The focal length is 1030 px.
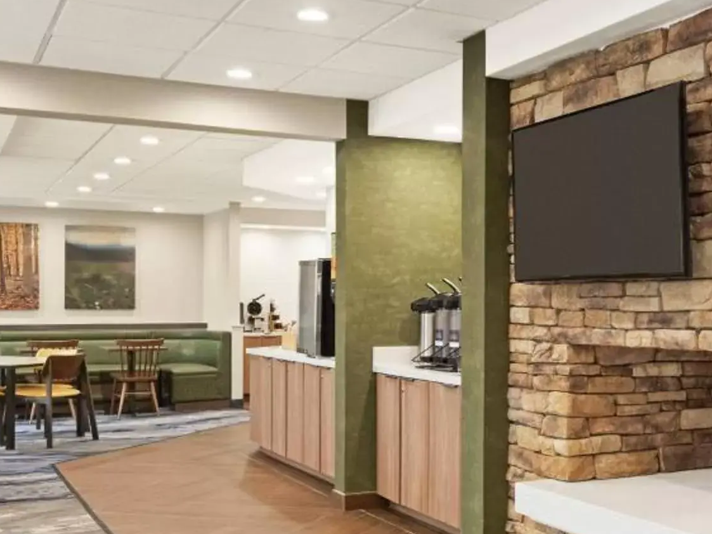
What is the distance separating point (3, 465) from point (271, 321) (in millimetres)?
4565

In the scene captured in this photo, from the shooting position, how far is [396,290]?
621 cm

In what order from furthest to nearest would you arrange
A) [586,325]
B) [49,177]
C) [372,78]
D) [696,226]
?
[49,177], [372,78], [586,325], [696,226]

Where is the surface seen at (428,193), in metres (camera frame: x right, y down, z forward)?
(0.46, -0.44, 6.27)

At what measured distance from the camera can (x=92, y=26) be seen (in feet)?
15.4

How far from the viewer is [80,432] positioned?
998 cm

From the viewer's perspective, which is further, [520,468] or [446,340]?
[446,340]

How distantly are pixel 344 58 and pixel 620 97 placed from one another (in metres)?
1.70

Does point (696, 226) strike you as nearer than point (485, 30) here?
Yes

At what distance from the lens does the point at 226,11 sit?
4.36 m

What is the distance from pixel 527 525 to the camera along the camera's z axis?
14.4 ft

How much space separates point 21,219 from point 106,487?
6587 mm

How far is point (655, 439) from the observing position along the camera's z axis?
4.17 metres

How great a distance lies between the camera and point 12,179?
1053cm

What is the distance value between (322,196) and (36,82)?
5.41 m

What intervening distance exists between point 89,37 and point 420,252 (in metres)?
2.29

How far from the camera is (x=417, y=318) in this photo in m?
6.26

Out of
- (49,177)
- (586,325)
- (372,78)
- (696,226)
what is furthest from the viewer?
(49,177)

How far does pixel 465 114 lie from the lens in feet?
15.6

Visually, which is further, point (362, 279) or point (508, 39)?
point (362, 279)

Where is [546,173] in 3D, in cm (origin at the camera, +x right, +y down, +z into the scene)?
(78, -38, 412)

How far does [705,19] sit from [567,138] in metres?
0.79

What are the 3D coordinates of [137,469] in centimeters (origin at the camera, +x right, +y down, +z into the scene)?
(-158, 151, 792)
